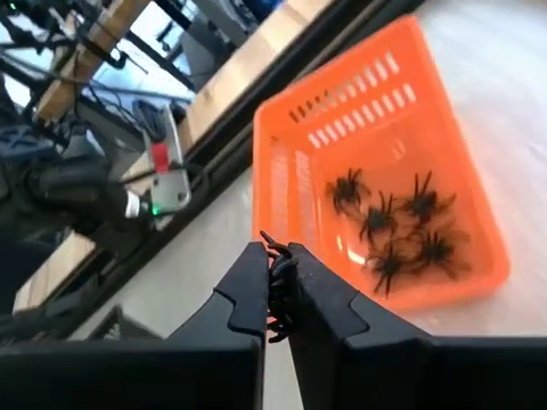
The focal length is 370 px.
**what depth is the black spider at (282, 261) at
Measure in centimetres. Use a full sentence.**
Looking through the camera, the black spider at (282, 261) is about 10.0 centimetres away.

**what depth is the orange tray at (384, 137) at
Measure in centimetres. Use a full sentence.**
Looking through the camera, the orange tray at (384, 137) is about 25.3 centimetres away.

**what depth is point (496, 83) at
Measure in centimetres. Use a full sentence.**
Looking through the camera, point (496, 83) is about 22.6 centimetres away.

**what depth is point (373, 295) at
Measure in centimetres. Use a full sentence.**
Looking through the camera, point (373, 295) is about 20.9 centimetres away.

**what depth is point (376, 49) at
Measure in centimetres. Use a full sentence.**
Looking through the camera, point (376, 49) is about 22.2 centimetres away.

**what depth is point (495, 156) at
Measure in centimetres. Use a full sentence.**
Looking through the camera, point (495, 156) is about 20.9 centimetres away.

